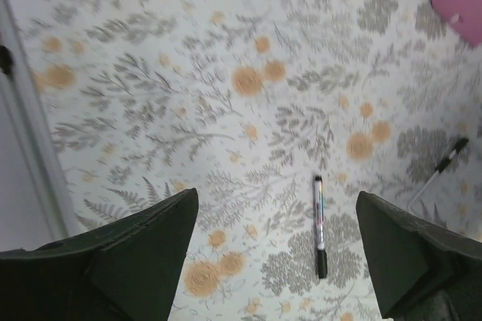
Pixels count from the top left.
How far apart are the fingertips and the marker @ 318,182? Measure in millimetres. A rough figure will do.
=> 258mm.
